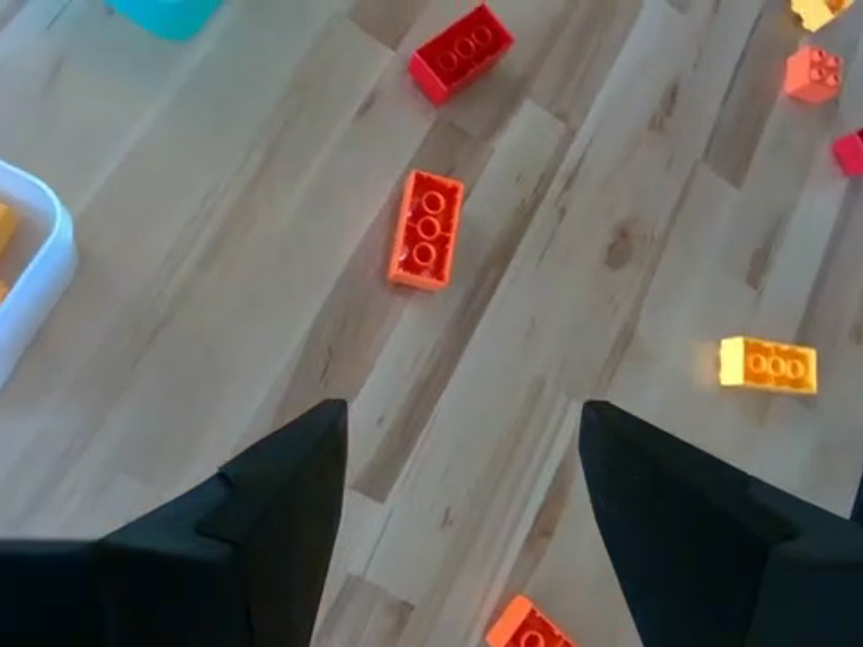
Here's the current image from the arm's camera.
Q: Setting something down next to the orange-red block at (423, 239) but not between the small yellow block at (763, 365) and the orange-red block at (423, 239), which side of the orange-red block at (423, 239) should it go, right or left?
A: Left
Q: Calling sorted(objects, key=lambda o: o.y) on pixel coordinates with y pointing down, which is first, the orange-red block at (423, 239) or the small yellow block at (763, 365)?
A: The orange-red block
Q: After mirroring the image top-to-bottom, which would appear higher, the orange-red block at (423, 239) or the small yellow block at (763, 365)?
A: The small yellow block
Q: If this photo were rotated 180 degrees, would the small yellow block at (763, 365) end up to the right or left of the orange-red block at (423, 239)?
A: Left
